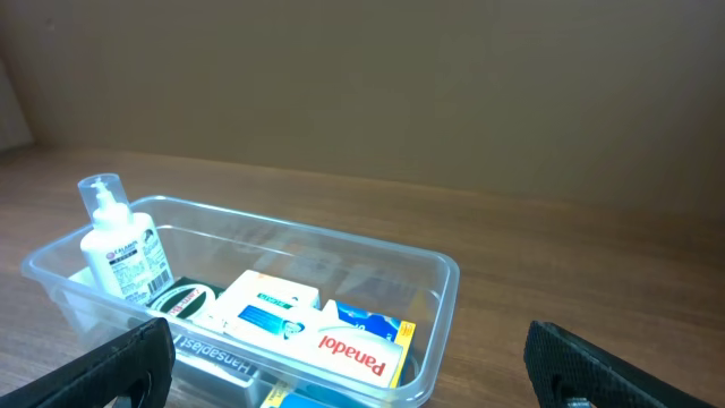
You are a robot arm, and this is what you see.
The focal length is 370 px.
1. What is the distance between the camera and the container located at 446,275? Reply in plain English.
It's 26.7 cm away.
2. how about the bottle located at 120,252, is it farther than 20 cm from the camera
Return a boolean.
True
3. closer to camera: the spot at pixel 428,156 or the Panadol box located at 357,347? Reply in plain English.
The Panadol box located at 357,347 is closest.
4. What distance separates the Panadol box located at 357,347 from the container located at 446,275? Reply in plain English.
The distance is about 8.1 cm.
